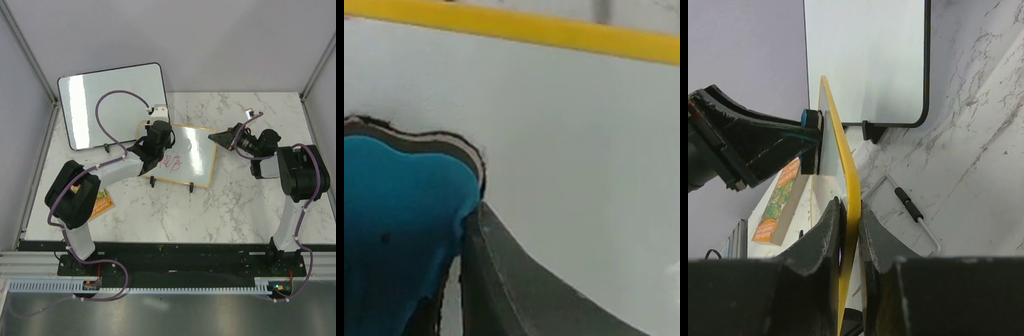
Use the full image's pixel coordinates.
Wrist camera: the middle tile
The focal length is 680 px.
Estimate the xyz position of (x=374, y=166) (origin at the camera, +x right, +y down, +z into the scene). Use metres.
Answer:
(-0.026, 0.000, 0.126)

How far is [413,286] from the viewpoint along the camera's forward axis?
135mm

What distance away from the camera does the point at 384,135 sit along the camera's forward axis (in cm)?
12.9

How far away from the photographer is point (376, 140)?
126 millimetres

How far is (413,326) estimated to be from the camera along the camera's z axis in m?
0.139

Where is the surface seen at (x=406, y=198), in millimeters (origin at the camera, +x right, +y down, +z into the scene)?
(-20, 6, 129)

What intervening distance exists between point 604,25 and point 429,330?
0.645 ft

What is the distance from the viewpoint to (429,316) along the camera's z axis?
0.140 metres

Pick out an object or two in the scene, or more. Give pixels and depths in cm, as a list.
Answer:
- blue eraser (377, 290): 13.4 cm

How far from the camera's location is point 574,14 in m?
0.300

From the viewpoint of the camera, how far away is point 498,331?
99mm

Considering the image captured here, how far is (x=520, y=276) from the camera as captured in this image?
0.107 meters
